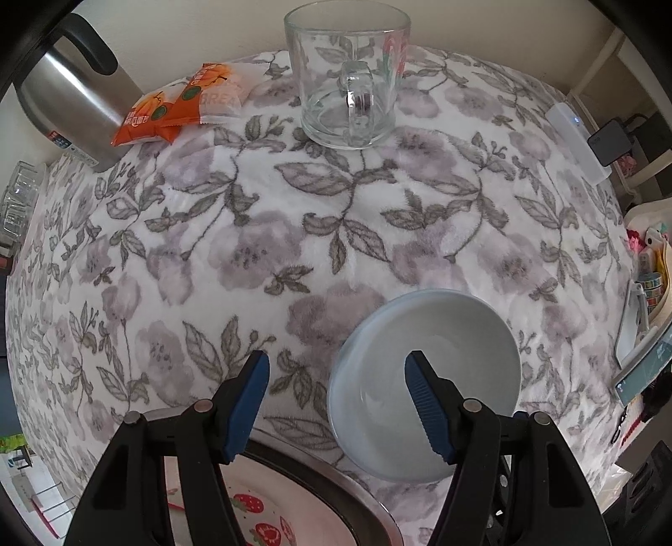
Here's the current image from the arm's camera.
Question: Say which is more distant from the camera: the flowered grey-and-white tablecloth at pixel (336, 219) or the round white ceramic bowl at pixel (378, 392).
Answer: the flowered grey-and-white tablecloth

Question: How far apart, point to point, are the flowered grey-and-white tablecloth at pixel (336, 219) and the surface at (378, 156)?
Answer: about 6.6 centimetres

Question: Is the surface at (397, 279) farther from the camera than the wide steel-rimmed dish at pixel (336, 474), or is it the other way around?
Answer: the surface at (397, 279)

Question: Looking at this photo, what's the depth of the surface at (378, 156)?
Answer: about 18.9 centimetres

Question: The surface at (264, 497) is how far from the camera?
Answer: about 12.6 centimetres

